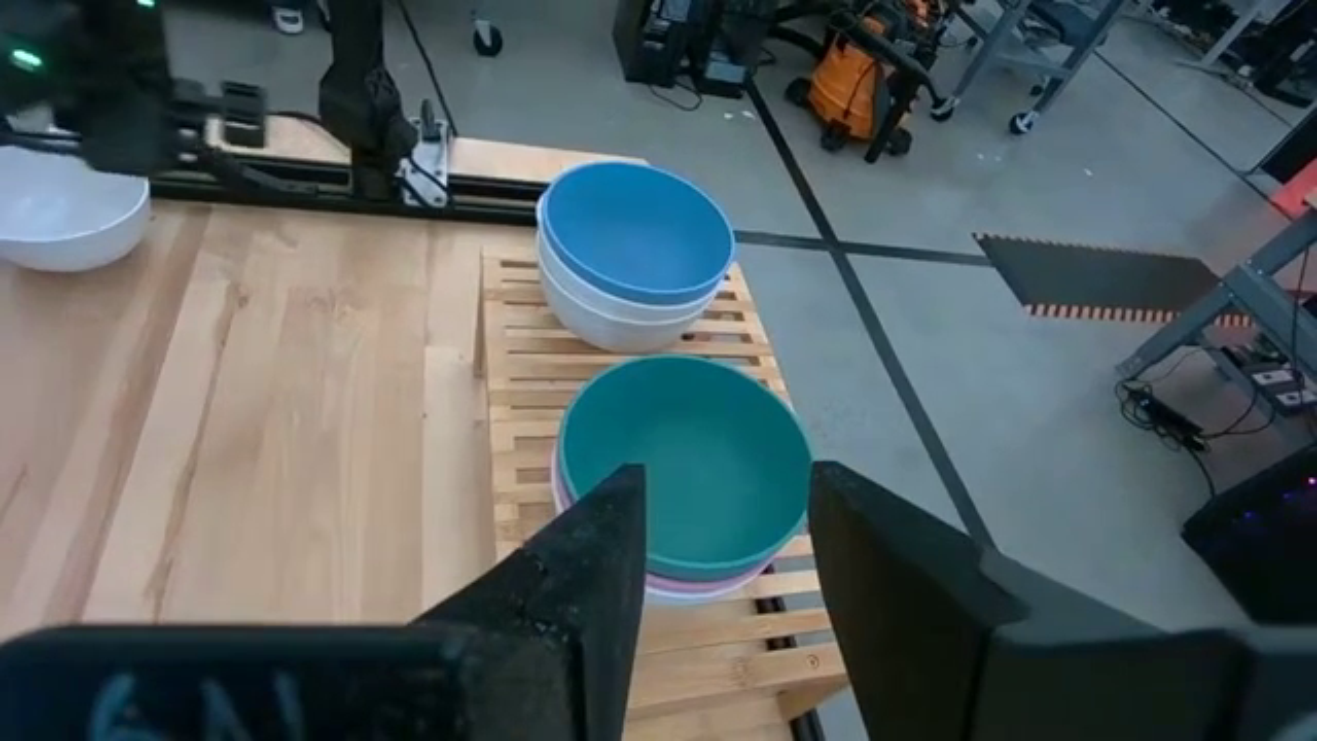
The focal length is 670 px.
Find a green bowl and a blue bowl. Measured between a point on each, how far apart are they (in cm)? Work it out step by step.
Green bowl: pixel (669, 412), depth ≈ 43.8 cm
Blue bowl: pixel (638, 229), depth ≈ 54.7 cm
Offset in the image plane ≈ 14.6 cm
Depth offset = 54.7 − 43.8 = 10.9 cm
Total distance = √(offset in the image plane² + depth offset²) = √(14.6² + 10.9²) = 18.2 cm
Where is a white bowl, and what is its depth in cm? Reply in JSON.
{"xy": [75, 208], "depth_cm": 67.0}
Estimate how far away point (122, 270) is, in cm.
68.2
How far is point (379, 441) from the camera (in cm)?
63.8
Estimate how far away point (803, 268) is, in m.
2.431
